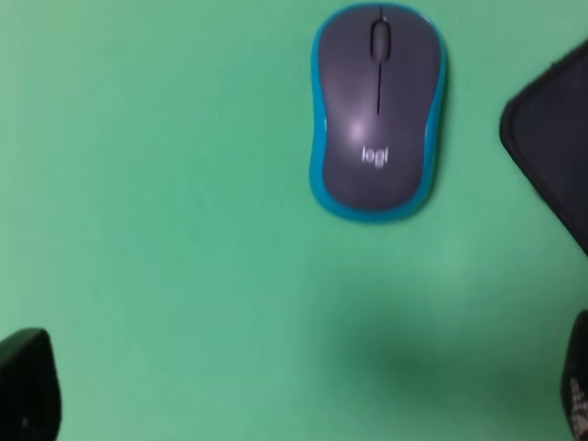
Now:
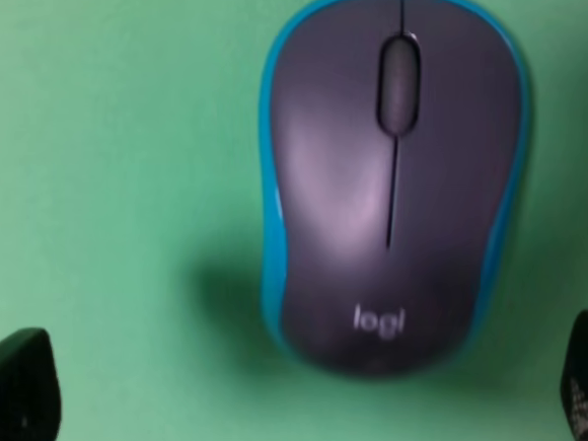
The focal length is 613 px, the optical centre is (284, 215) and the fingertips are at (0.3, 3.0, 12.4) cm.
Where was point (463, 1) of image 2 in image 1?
[410, 8]
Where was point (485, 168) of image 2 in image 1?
[426, 81]
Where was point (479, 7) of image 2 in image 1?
[418, 11]
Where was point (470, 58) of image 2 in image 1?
[417, 31]
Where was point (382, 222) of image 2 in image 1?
[375, 102]
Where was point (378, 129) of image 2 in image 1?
[371, 60]
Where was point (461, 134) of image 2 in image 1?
[413, 64]
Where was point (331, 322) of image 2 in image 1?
[349, 163]
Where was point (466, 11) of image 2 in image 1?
[412, 12]
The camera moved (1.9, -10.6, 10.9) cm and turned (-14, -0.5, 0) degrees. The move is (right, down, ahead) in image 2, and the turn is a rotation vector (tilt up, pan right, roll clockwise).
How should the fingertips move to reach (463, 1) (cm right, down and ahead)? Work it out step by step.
Same point in image 1: (410, 8)
Lens distortion: small
Corrected for the turn = (410, 8) rotated by (14, 0.5, 0) degrees = (432, -179)
Shift in y = -179 − 1 = -180 px
Pixels from centre = -179 − 215 = -394 px
Depth = (focal length × move down − pixels from centre × move ahead) ÷ shift = (613 × (-10.6) − (-394) × 10.9) ÷ (-180) = (-6497.8 − (-4294.6)) ÷ (-180) = -2203.2 ÷ (-180) = 12.2 cm
Right of the camera = (x − centre x) × depth ÷ focal length = (463 − 284) × 12.2 ÷ 613 = 3.6 cm
Down from the camera = (y − centre y) × depth ÷ focal length = (1 − 215) × 12.2 ÷ 613 = -4.3 cm
From the fingertips = (right, down, depth) − fingertips = (3.6, -4.3, 12.2) − (0.3, 3.0, 12.4) = (3.3, -7.3, -0.2) cm
Is that point where the fingertips would close? no
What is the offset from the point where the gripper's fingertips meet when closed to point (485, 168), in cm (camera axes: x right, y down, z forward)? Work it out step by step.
Same point in image 1: (426, 81)
Lens distortion: small
Corrected for the turn = (426, 81) rotated by (14, 0.5, 0) degrees = (445, -89)
Shift in y = -89 − 168 = -257 px
Pixels from centre = -89 − 215 = -304 px
Depth = (focal length × move down − pixels from centre × move ahead) ÷ shift = (613 × (-10.6) − (-304) × 10.9) ÷ (-257) = (-6497.8 − (-3313.6)) ÷ (-257) = -3184.2 ÷ (-257) = 12.4 cm
Right of the camera = (x − centre x) × depth ÷ focal length = (485 − 284) × 12.4 ÷ 613 = 4.1 cm
Down from the camera = (y − centre y) × depth ÷ focal length = (168 − 215) × 12.4 ÷ 613 = -1.0 cm
From the fingertips = (right, down, depth) − fingertips = (4.1, -1.0, 12.4) − (0.3, 3.0, 12.4) = (3.8, -4.0, 0.0) cm
Is that point where the fingertips would close? no
